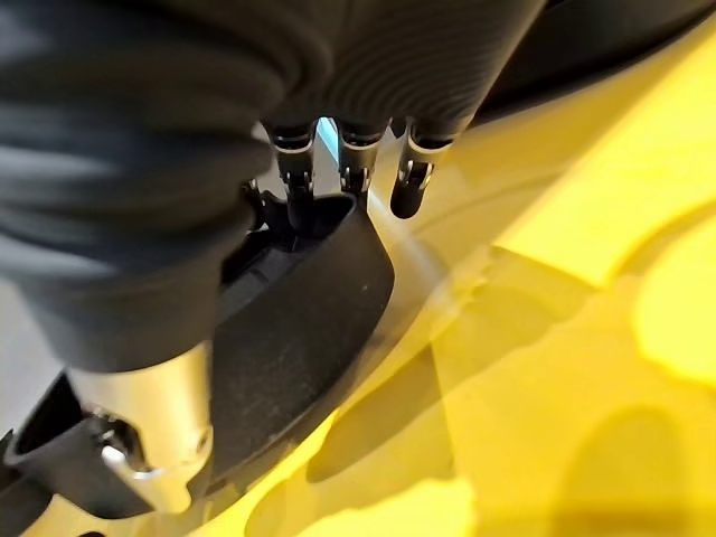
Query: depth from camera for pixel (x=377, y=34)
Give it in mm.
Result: Around 60 millimeters
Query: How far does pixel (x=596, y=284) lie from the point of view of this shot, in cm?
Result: Around 13.0 centimeters
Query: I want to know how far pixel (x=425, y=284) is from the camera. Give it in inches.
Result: Around 6.8 inches
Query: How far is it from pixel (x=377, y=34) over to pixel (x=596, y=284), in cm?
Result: Around 12.0 centimeters
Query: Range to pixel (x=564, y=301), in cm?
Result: Around 13.3 centimeters
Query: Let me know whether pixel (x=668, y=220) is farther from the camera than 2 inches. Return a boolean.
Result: True
